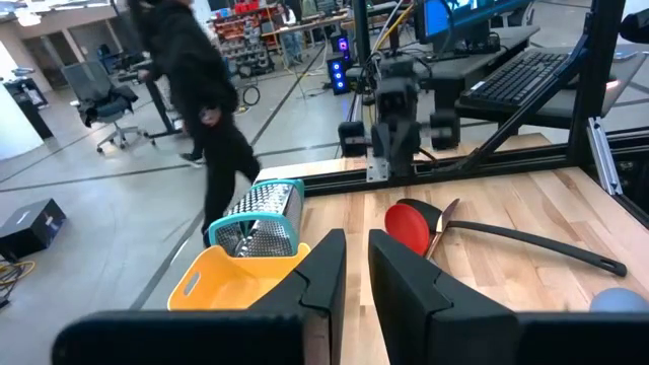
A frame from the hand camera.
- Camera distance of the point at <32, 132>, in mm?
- around 4817 mm
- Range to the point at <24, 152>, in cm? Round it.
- around 483 cm
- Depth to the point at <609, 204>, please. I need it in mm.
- around 567 mm
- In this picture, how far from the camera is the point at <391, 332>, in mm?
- around 82 mm
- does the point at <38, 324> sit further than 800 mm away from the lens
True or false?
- true
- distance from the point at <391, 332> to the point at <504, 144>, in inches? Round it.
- around 33 in
